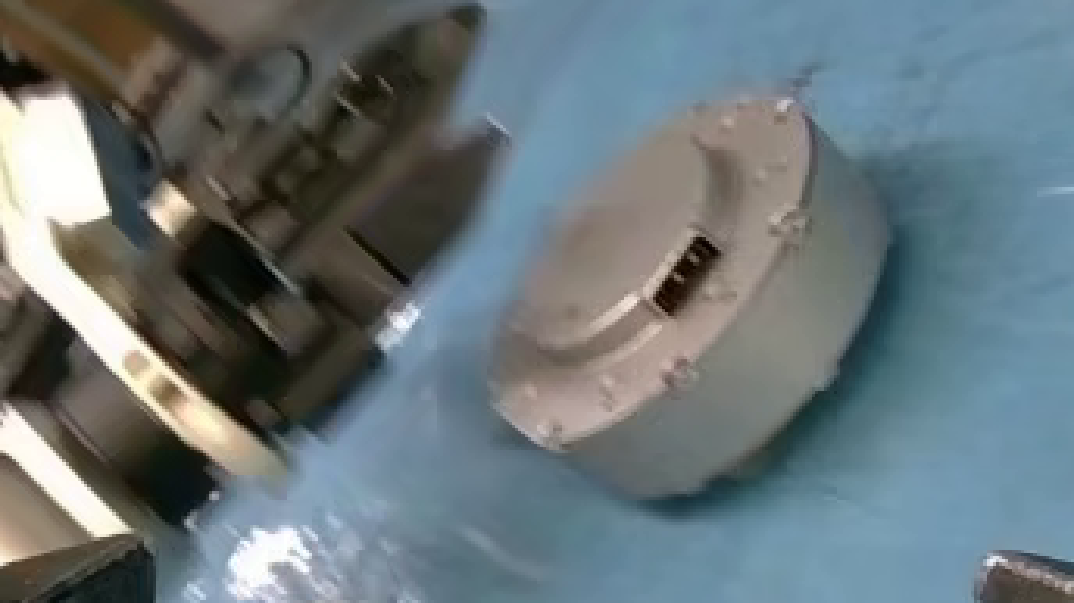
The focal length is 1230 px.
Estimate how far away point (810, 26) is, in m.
0.348
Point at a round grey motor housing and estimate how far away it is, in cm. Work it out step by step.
Position in the image: (697, 301)
Edges: (547, 447), (841, 153)
Apparent span = √((841 - 547)² + (447 - 153)²) = 416 px
Actual span ≈ 8.3 cm
Depth = focal length × actual span / apparent span = 1230 × 8.3 / 416 = 24.5 cm
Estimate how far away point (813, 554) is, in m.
0.233
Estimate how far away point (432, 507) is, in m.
0.367
